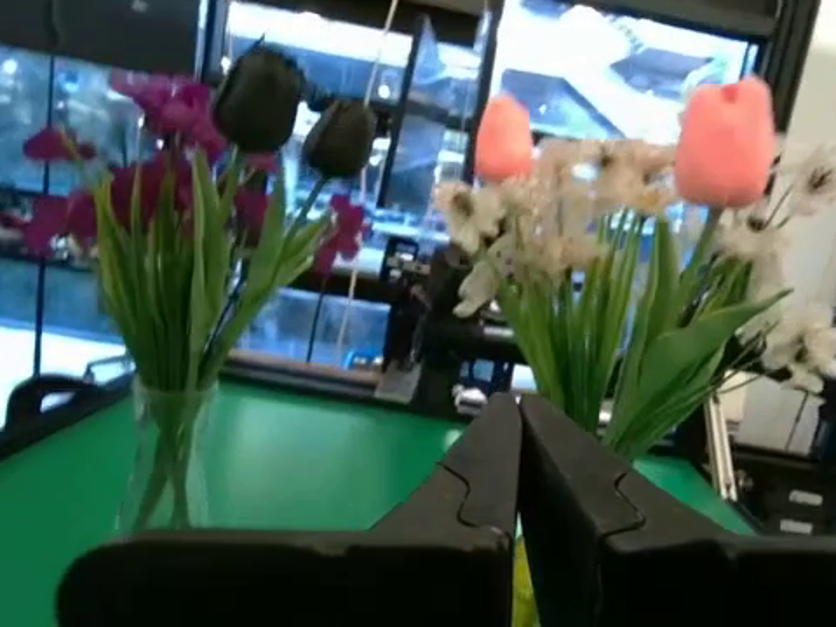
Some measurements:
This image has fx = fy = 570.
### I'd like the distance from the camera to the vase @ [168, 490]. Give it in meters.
Estimated at 0.325 m.

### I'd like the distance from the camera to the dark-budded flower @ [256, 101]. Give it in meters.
Estimated at 0.246 m.

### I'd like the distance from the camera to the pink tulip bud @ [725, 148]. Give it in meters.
Estimated at 0.233 m.

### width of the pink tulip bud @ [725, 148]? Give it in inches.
Around 1.5 in, I'd say.

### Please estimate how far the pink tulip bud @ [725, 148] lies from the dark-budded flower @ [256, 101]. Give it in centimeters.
About 20.1 cm apart.

